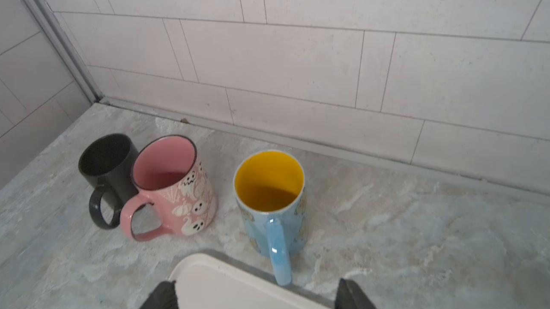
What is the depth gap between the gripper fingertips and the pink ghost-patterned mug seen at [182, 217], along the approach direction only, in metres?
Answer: 0.237
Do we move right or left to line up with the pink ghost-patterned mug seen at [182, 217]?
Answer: left
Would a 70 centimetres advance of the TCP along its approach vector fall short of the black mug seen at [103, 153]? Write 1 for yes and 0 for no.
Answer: 0
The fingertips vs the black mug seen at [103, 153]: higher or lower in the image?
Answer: lower
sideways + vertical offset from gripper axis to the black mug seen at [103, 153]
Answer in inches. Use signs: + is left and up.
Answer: +9.4, -5.8
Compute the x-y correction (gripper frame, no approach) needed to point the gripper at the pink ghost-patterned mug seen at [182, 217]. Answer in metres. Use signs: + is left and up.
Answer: +0.093, -0.180
